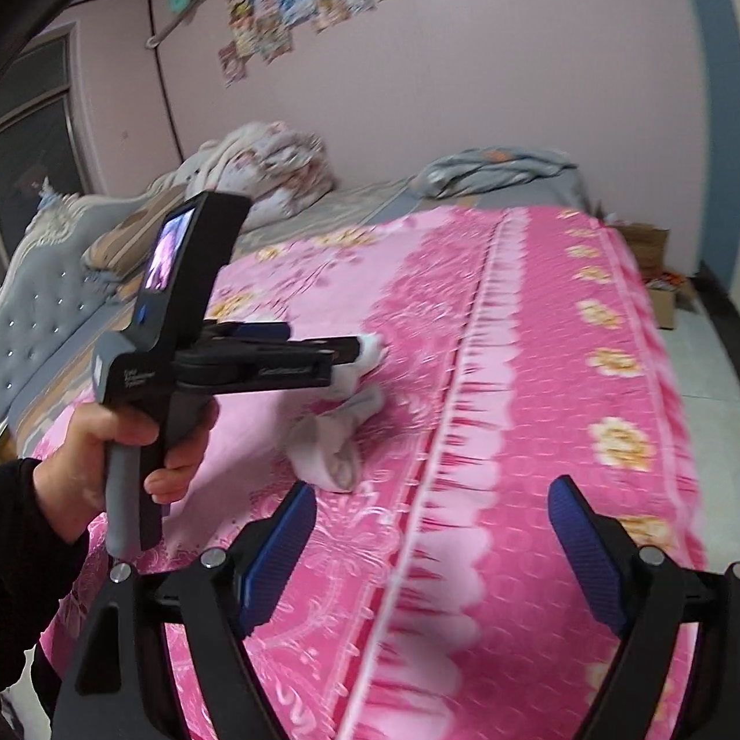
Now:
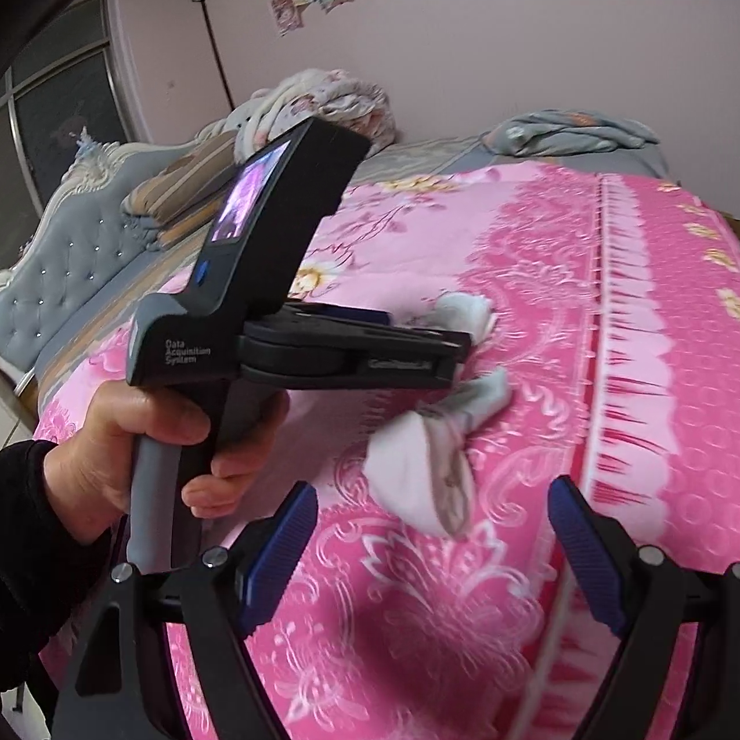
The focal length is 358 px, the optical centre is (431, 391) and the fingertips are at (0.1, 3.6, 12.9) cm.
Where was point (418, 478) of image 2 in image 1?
[316, 455]
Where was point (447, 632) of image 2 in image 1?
[341, 550]
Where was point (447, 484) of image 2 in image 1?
[338, 459]
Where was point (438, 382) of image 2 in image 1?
[317, 381]
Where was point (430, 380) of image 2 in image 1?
[311, 380]
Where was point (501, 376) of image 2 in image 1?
[381, 388]
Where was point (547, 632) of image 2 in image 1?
[404, 546]
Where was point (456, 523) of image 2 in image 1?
[345, 482]
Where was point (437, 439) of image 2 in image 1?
[330, 431]
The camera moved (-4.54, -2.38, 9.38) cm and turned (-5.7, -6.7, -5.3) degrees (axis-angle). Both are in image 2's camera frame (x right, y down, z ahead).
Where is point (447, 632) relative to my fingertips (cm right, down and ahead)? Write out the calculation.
In image 1: (341, 550)
Lens distortion: too large to triangulate
Estimated depth ≈ 11.8 cm
Right of the camera ≈ 0.6 cm
Down from the camera ≈ 9.6 cm
From the fingertips = (right, down, depth) - fingertips = (0.6, 9.6, 11.8) - (0.1, 3.6, 12.9) = (0.5, 6.0, -1.1) cm
If I closed now, would that point be between the fingertips? no
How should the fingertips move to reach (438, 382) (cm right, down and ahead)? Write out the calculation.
In image 1: (317, 381)
Lens distortion: too large to triangulate
Estimated depth ≈ 14.7 cm
Right of the camera = (x - centre x) * depth / focal length = (438 - 431) * 14.7 / 358 = 0.3 cm
Down from the camera = (y - centre y) * depth / focal length = (382 - 391) * 14.7 / 358 = -0.4 cm
From the fingertips = (right, down, depth) - fingertips = (0.3, -0.4, 14.7) - (0.1, 3.6, 12.9) = (0.2, -4.0, 1.8) cm
If I closed now, would that point be between the fingertips? no
